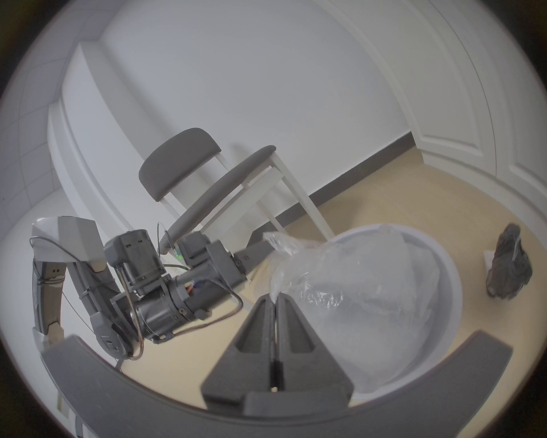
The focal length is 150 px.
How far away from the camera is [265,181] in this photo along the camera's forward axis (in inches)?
14.60

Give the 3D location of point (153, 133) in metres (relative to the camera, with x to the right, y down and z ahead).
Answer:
(-0.744, -0.534, 0.667)

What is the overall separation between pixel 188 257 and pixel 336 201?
787 millimetres

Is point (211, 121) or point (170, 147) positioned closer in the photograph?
point (170, 147)

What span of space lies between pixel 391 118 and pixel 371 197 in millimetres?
475

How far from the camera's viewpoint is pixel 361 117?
589mm

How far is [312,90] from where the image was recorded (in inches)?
22.28

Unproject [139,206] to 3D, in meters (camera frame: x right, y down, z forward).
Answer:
(-0.830, -0.083, 0.713)

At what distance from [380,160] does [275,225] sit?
2.325 feet

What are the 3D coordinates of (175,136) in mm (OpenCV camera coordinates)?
(-468, -395, 563)

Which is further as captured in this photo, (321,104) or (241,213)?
(321,104)

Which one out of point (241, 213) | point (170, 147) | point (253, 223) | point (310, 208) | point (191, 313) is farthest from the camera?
point (253, 223)

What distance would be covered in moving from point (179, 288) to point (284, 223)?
0.843m

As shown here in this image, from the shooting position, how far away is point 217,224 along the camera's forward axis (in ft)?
1.053

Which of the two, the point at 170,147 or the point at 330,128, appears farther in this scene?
the point at 330,128

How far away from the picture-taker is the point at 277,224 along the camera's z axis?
81.2 centimetres

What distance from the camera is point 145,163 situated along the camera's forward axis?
1.661 ft

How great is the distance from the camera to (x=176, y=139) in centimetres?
56.1

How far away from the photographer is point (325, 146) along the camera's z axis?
703 millimetres

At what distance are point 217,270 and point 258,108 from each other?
2.613 feet

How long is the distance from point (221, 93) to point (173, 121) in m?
0.366

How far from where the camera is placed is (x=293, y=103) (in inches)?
24.15

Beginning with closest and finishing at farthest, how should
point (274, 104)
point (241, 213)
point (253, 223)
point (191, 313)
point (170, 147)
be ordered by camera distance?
point (191, 313)
point (241, 213)
point (170, 147)
point (274, 104)
point (253, 223)
